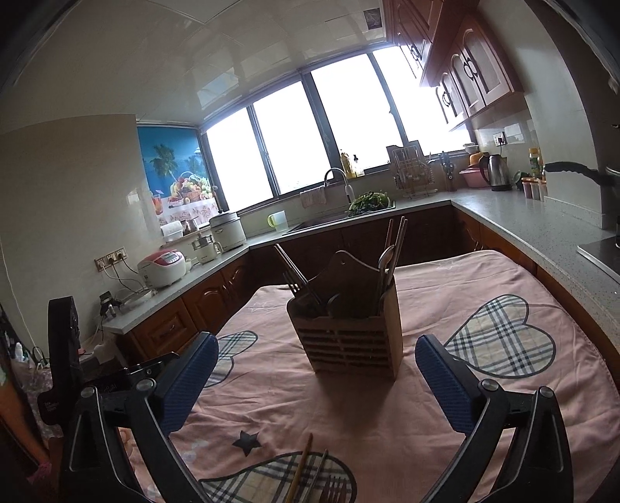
The nearer to the camera, of the spot at pixel (230, 261) and the spot at pixel (239, 242), is the spot at pixel (230, 261).
The nearer to the camera, of the spot at pixel (264, 139) and the spot at pixel (219, 239), is the spot at pixel (219, 239).
The nearer to the camera, of the spot at pixel (465, 221) and the spot at pixel (485, 136), is the spot at pixel (465, 221).
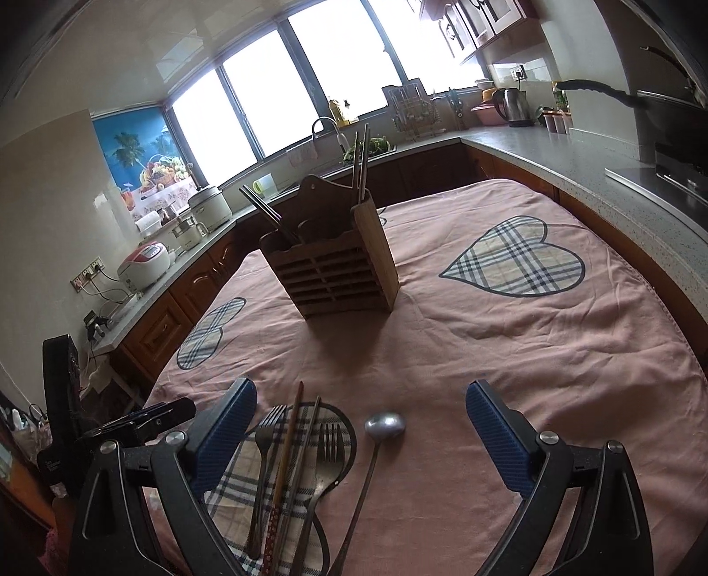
The nearer to the camera, of the spot at pixel (325, 302) and the spot at pixel (149, 211), is the spot at pixel (325, 302).
The nearer to the camera, of the spot at pixel (139, 282) and the spot at pixel (400, 525), is the spot at pixel (400, 525).
The nearer to the camera, of the spot at pixel (553, 346) and the spot at pixel (398, 332), is the spot at pixel (553, 346).
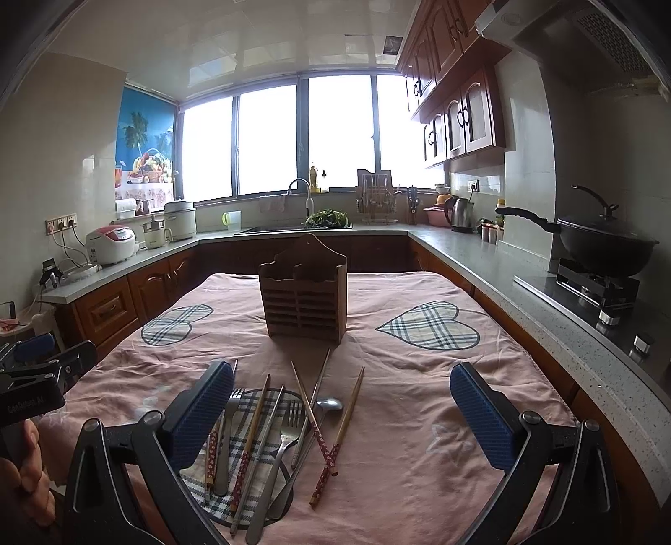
The nearer to the camera, of the spot at pixel (176, 198) and the spot at pixel (270, 267), is the spot at pixel (270, 267).
The nearer to the camera, of the spot at pixel (222, 195) and the spot at pixel (289, 460), is the spot at pixel (289, 460).
The nearer to the camera, of the spot at pixel (379, 192) and the spot at pixel (449, 439), is the spot at pixel (449, 439).
